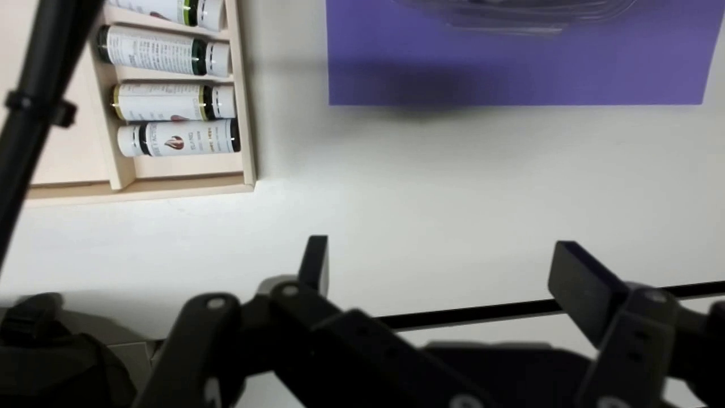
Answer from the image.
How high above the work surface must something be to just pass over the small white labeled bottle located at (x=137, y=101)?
0.023 meters
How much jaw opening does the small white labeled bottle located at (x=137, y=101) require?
0.024 meters
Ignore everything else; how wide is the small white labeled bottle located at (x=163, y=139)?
0.023 meters
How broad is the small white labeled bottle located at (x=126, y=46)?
0.024 meters
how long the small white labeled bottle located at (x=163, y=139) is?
0.080 meters
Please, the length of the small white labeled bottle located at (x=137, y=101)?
0.080 meters
